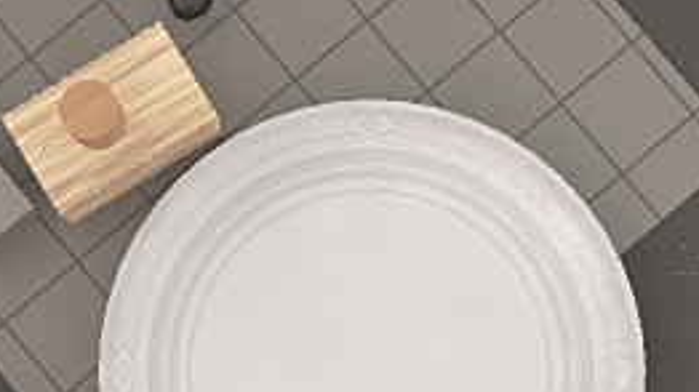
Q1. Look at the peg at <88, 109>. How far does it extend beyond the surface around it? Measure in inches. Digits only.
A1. 1.6

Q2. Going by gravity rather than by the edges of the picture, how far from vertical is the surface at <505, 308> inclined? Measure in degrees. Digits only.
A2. 90

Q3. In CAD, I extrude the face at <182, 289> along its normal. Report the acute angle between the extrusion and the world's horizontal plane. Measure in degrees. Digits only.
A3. 67

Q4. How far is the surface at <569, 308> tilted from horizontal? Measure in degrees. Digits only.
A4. 24

